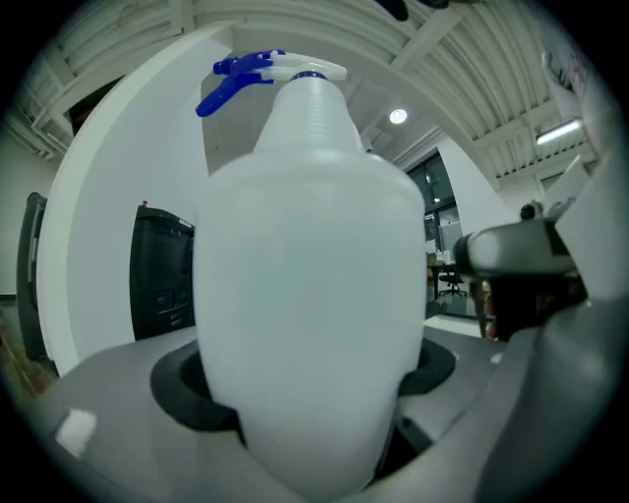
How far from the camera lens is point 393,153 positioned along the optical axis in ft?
13.696

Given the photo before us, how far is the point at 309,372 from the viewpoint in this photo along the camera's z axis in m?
0.034

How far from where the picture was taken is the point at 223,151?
420.6 cm

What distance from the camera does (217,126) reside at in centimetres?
319.6

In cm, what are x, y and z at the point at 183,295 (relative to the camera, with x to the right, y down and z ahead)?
(-85.1, 28.6, 75.5)

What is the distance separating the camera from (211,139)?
3.562 m

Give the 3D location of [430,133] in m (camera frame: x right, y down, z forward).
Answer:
(3.386, -3.451, 2.944)

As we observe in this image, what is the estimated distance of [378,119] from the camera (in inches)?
128.23

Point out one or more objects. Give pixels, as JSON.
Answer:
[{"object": "spray bottle", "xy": [310, 286]}]

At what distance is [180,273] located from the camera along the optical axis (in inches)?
29.13

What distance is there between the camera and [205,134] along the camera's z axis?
3.309m

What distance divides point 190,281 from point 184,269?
0.399ft
